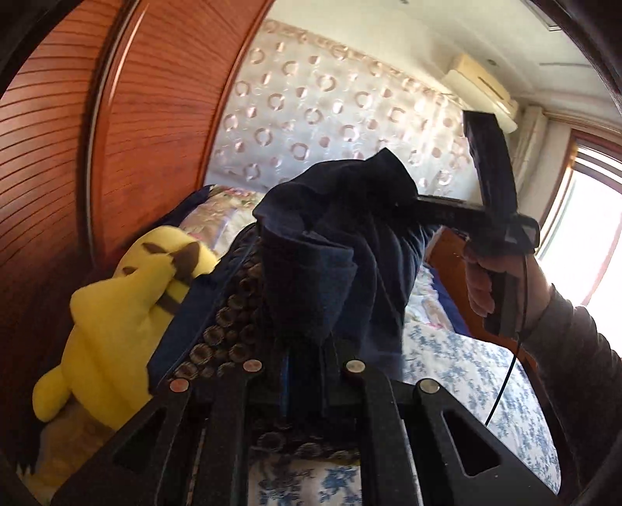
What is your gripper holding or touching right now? A dark navy cloth
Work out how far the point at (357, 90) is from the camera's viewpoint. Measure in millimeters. 1490
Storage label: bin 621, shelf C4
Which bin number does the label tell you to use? Bin 621
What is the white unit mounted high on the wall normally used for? Cooling the room
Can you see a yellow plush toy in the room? Yes, there is a yellow plush toy on the left.
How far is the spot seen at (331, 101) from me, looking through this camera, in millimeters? 1551
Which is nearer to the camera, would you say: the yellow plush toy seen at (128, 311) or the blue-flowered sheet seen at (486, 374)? yellow plush toy
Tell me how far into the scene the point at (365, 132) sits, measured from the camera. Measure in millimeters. 1666
